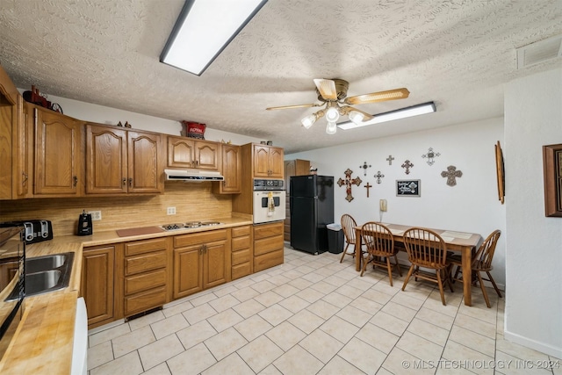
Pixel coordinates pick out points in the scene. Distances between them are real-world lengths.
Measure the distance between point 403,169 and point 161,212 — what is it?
402 centimetres

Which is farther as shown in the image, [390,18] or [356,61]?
[356,61]

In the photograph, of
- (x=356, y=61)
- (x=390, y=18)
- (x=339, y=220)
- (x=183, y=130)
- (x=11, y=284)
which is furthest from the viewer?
(x=339, y=220)

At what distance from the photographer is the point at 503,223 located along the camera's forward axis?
117 inches

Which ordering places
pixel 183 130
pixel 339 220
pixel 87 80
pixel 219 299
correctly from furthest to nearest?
pixel 339 220, pixel 183 130, pixel 219 299, pixel 87 80

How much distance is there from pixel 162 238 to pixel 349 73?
100 inches

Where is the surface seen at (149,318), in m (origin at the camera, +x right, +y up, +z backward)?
(-1.40, -1.39, -2.31)

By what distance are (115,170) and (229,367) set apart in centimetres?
227

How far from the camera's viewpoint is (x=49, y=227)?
2184 mm

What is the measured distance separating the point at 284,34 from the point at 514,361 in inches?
118

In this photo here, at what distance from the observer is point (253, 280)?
323 centimetres

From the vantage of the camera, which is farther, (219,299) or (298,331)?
(219,299)

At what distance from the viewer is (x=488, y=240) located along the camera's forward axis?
2.50 m

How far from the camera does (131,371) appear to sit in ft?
5.35

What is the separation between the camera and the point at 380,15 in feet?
3.98

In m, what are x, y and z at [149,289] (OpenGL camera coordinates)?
(-1.44, -1.12, -2.38)

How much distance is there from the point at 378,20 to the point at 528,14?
2.72ft

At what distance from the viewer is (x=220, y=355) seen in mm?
1806

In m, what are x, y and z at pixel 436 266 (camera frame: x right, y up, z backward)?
(1.89, -0.96, -2.62)

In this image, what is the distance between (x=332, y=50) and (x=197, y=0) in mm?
890

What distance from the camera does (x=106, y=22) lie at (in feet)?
4.11

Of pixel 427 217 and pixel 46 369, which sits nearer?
pixel 46 369

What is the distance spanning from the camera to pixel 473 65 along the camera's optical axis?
1.73m
